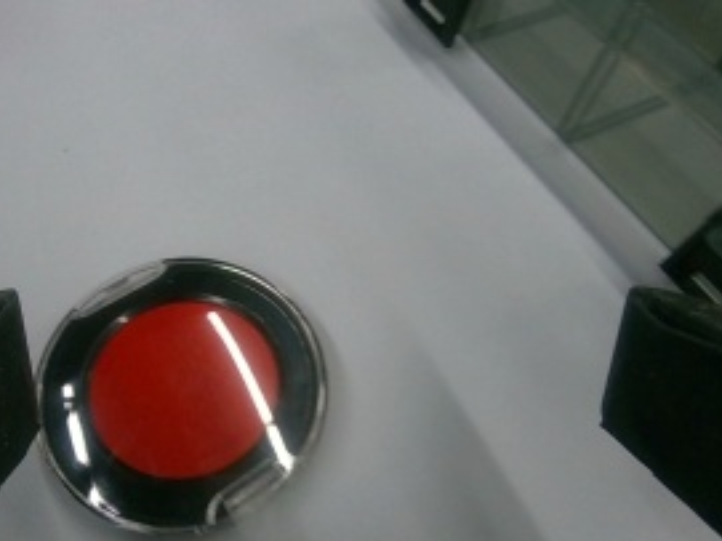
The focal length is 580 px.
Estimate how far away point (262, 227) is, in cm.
15.1
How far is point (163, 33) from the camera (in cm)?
18.8
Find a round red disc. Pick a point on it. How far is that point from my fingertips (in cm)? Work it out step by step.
Where the fingertips would meet: pixel (321, 353), depth ~ 11.2 cm
Round red disc: pixel (185, 377), depth ~ 12.4 cm
Forward = object depth - fingertip depth = 12.4 - 11.2 = 1.2 cm
Right of the fingertips ~ -2.8 cm
Down from the fingertips ~ 0.6 cm
Total distance = sqrt(forward**2 + right**2 + down**2) = sqrt(1.2**2 + (-2.8)**2 + 0.6**2) = 3.1 cm
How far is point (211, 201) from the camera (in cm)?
15.5
